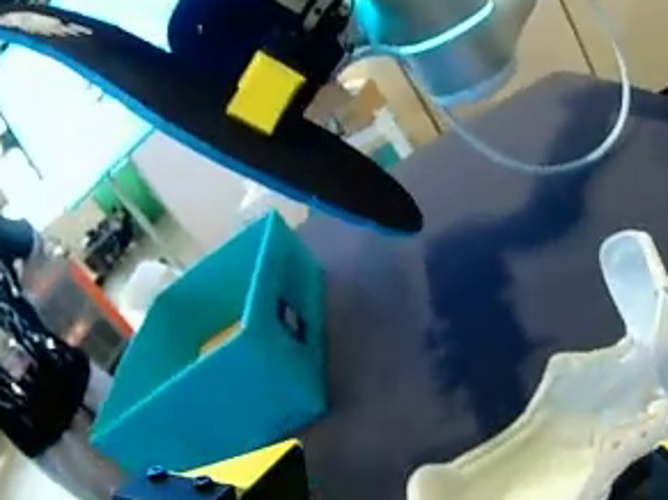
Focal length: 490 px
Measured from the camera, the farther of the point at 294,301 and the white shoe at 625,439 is the point at 294,301.
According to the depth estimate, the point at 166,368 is 778mm from the camera.
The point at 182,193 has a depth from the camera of 2785mm.
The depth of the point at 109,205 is 6386mm.
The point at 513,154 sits 768mm from the camera.
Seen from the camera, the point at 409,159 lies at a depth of 1061mm.
